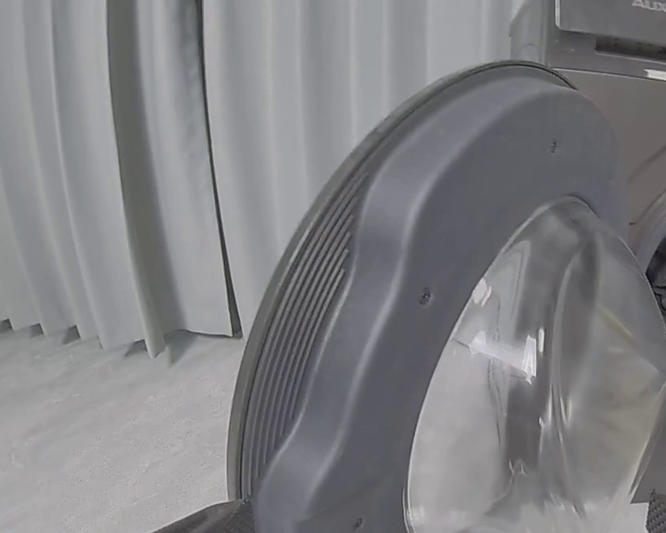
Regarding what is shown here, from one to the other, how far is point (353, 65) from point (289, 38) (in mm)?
159

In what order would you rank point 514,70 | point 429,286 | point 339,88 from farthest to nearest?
point 339,88 > point 514,70 > point 429,286

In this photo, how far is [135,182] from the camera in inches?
42.28

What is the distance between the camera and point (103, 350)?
4.449 feet

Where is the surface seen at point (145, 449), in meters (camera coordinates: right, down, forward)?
(-0.449, 0.409, 0.915)

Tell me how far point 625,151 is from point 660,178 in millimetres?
60

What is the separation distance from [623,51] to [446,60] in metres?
0.593

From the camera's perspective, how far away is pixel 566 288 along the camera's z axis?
20.8 centimetres

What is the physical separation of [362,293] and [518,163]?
10.6 centimetres

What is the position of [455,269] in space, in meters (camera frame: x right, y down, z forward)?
(0.054, 0.001, 0.181)

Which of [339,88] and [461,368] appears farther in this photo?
[339,88]

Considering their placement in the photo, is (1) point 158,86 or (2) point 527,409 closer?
(2) point 527,409

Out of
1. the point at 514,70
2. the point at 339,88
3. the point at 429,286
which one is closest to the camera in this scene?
the point at 429,286

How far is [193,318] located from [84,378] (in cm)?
39.2

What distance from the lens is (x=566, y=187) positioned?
0.233 m

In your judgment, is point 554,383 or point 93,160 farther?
point 93,160

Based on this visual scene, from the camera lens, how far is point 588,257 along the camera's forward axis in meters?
0.225

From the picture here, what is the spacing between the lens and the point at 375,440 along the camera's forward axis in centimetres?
17.7

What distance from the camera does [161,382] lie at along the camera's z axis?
1.160 metres

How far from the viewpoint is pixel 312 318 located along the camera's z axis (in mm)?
169

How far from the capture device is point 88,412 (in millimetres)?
1056

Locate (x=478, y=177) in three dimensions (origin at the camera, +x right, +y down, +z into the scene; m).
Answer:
(0.063, -0.041, 0.178)

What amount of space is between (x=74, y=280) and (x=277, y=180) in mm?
662
